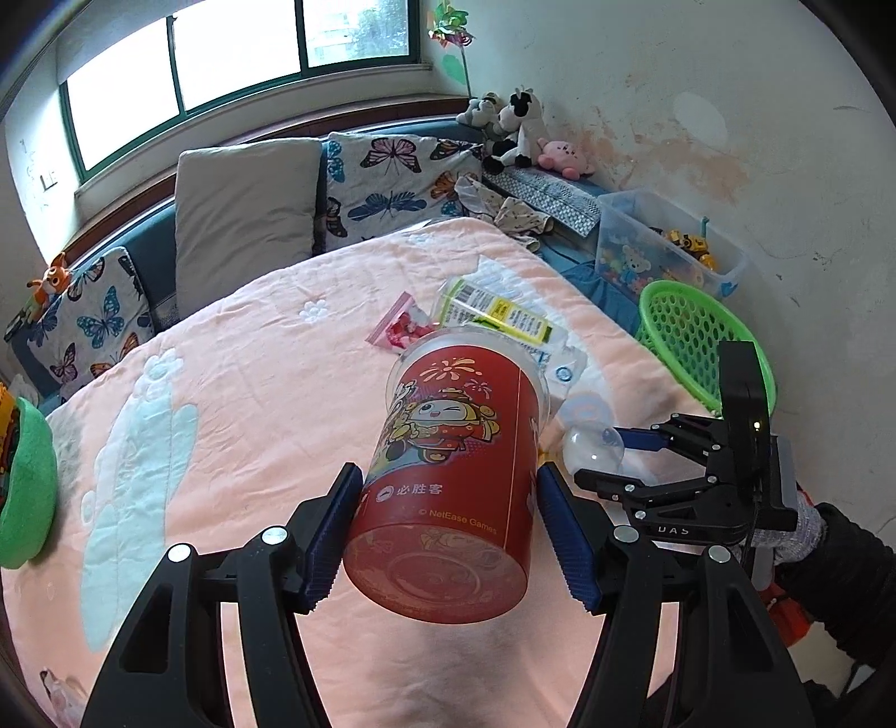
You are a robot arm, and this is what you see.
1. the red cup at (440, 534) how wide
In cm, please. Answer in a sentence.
To grasp the red cup at (440, 534), the gripper must open about 5.3 cm.
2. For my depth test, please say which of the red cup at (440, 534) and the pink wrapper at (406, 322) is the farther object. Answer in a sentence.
For the red cup at (440, 534) versus the pink wrapper at (406, 322), the deeper object is the pink wrapper.
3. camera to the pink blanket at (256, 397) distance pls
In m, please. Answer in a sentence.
From the viewpoint of this photo, the pink blanket at (256, 397) is 0.343 m away.
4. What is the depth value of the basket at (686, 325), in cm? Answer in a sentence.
From where the picture was taken, the basket at (686, 325) is about 50.3 cm away.
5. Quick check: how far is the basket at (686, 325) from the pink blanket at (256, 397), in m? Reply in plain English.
Straight-line distance, the basket at (686, 325) to the pink blanket at (256, 397): 0.669 m.
